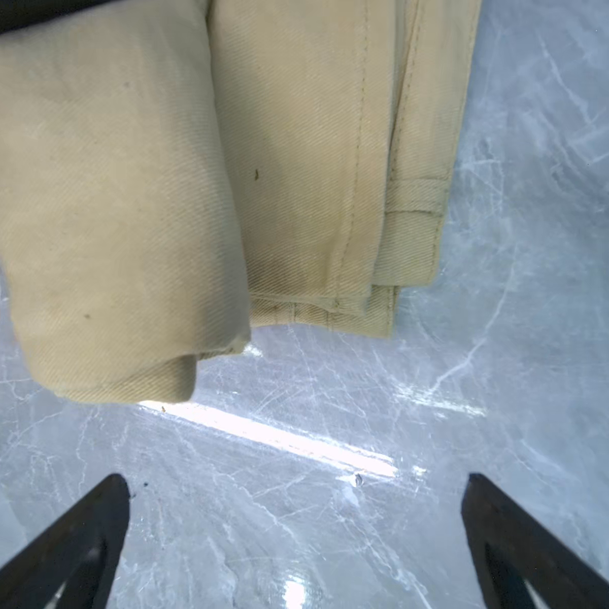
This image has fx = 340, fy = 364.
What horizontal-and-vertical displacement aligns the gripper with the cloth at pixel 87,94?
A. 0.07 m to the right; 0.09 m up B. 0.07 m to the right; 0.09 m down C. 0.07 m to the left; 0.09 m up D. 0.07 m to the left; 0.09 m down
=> C
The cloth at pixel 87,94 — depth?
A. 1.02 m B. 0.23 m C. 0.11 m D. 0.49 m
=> C
